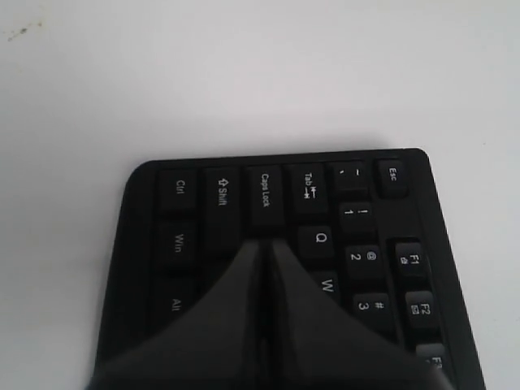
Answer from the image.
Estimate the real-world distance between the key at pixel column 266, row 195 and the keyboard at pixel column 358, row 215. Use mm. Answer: 40 mm
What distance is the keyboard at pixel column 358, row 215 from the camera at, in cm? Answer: 17.1 cm
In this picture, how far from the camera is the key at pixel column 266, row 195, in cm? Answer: 17.4 cm
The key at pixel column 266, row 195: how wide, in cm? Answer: 1.4 cm
